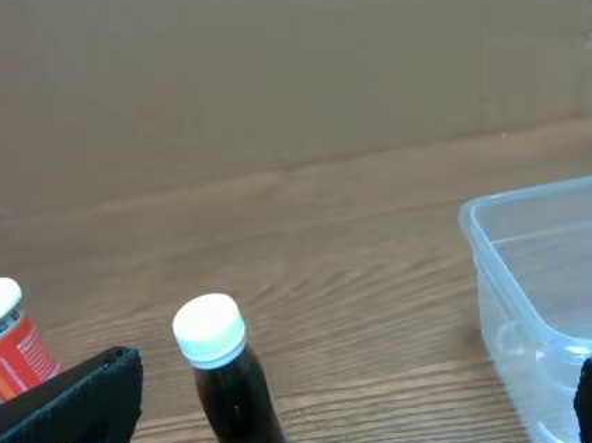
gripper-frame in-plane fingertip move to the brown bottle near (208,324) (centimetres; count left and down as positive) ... +6.7, +6.1
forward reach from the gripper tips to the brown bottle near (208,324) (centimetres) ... 8.9
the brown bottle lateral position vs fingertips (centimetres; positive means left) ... +6.7
